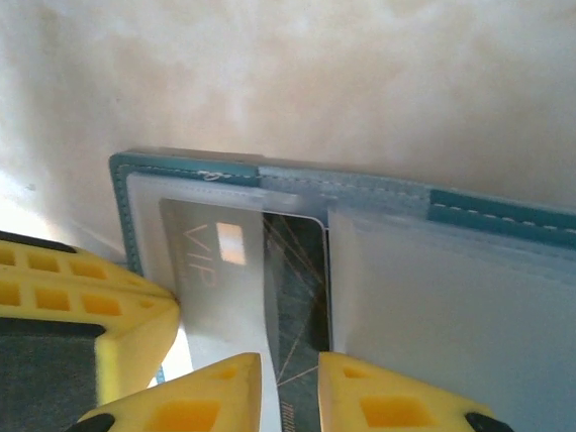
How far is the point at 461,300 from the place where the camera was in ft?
0.274

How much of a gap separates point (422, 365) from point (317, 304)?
29 millimetres

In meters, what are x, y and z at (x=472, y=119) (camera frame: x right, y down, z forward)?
(0.034, -0.018, 0.073)

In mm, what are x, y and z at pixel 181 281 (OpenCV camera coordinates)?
(-34, 21, 128)

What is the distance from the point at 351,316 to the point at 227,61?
0.227 feet

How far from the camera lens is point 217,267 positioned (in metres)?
0.116

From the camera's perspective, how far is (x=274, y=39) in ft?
0.287

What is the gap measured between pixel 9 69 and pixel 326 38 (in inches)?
5.06

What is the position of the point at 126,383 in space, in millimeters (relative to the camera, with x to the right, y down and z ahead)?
(-41, 43, 100)

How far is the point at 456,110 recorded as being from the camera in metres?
0.073

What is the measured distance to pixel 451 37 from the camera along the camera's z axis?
0.070 m

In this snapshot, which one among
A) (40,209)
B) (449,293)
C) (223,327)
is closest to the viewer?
(449,293)

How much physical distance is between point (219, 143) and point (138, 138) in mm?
32

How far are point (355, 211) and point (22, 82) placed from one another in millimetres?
133

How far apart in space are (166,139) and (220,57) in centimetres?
3.2

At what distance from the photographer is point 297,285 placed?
103 mm

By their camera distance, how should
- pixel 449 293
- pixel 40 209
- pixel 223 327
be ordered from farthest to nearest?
pixel 40 209 → pixel 223 327 → pixel 449 293

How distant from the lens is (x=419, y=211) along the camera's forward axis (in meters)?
0.081

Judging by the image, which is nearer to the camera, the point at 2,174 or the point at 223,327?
the point at 223,327

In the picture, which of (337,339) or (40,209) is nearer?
(337,339)

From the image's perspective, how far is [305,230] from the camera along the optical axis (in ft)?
0.314

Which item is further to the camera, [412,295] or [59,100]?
[59,100]

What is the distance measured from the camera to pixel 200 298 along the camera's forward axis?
0.411 feet
